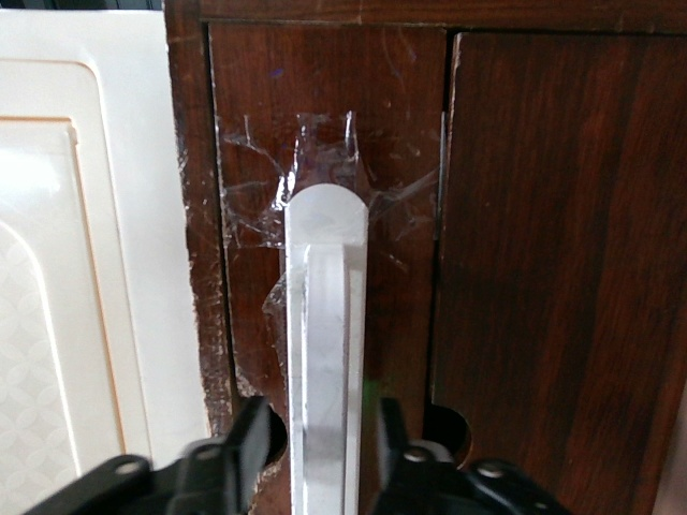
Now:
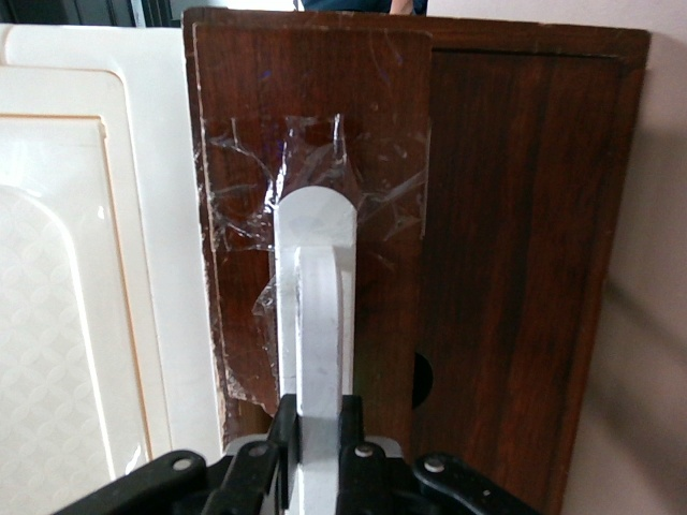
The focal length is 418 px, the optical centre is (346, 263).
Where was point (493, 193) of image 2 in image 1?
[555, 215]
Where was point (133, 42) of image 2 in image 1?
[107, 30]
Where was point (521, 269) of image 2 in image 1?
[588, 311]
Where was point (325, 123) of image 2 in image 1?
[337, 121]
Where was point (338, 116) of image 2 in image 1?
[350, 113]
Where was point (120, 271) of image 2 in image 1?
[96, 303]
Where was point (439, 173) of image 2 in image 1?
[486, 189]
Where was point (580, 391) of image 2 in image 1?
[660, 462]
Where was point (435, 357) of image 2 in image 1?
[474, 416]
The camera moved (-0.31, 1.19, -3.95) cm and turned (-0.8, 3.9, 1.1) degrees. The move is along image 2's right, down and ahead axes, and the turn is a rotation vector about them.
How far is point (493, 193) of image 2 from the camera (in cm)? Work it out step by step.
Match in image 1: (555, 215)
Lens distortion: small
Corrected for the turn = (555, 215) rotated by (0.8, -3.9, -1.1) degrees = (520, 207)
Parallax in x = 520 - 493 = 27 px
Pixels from centre = 520 - 346 = 174 px
Depth = (focal length · move right - pixels from centre · move ahead) / parallax = (418 · (-0.31) - 174 · (-3.95)) / 27 = (-129.58 - (-687.3)) / 27 = 557.72 / 27 = 20.7 cm
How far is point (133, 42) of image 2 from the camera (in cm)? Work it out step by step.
Match in image 1: (107, 30)
Lens distortion: small
Corrected for the turn = (107, 30) rotated by (0.8, -3.9, -1.1) degrees = (61, 17)
Parallax in x = 61 - 133 = -72 px
Pixels from centre = 61 - 346 = -285 px
Depth = (focal length · move right - pixels from centre · move ahead) / parallax = (418 · (-0.31) - (-285) · (-3.95)) / (-72) = (-129.58 - 1125.75) / (-72) = -1255.33 / (-72) = 17.4 cm
